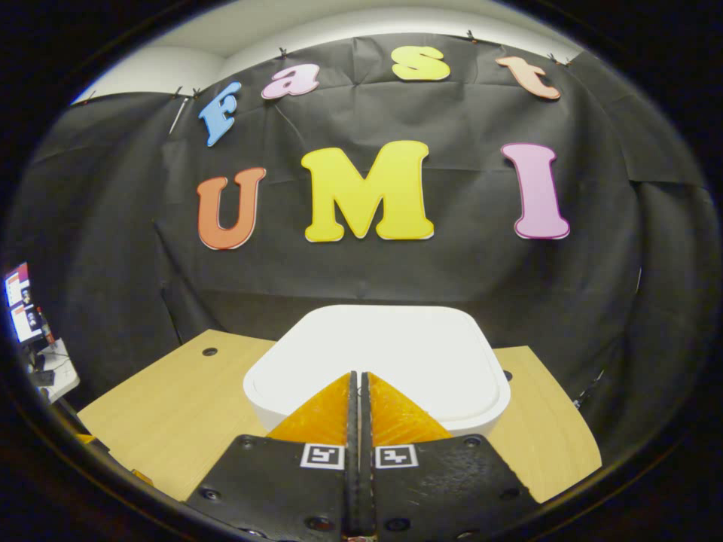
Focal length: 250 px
[request] As seen in the photo, which lies farther from the camera: the spot at pixel <443, 131> or the spot at pixel <541, 188>?
[reply] spot at pixel <443, 131>
[request] I'm trying to tell which is farther from the camera, the spot at pixel <273, 304> or the spot at pixel <462, 166>.
[reply] spot at pixel <273, 304>
[request] Has the spot at pixel <208, 313> got more than 42 in of space between it and the camera?
[reply] No.
[request] How far does the camera sit from the spot at pixel <199, 379>, in inches? Just the number.
[reply] 18.7
[request] Checking: how far is the spot at pixel <434, 248> from my camera right now, in inches? Just the number.
[reply] 23.2
[request] What's the distance between the spot at pixel <273, 304> and the spot at pixel <462, 166>, in inches? Just the number.
[reply] 27.7
